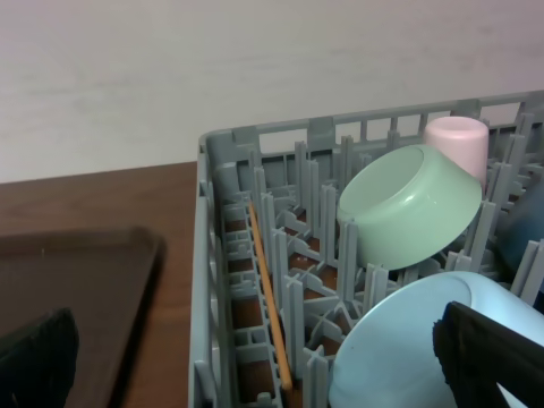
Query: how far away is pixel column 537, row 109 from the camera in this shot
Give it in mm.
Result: 483
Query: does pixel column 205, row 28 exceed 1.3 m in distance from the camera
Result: no
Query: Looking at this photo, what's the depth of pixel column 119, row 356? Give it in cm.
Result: 28.8
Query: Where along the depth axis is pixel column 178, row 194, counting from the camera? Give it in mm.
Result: 549
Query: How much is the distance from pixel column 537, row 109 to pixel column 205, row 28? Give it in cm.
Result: 45.4
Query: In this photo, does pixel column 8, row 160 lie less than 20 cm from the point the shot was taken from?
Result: no
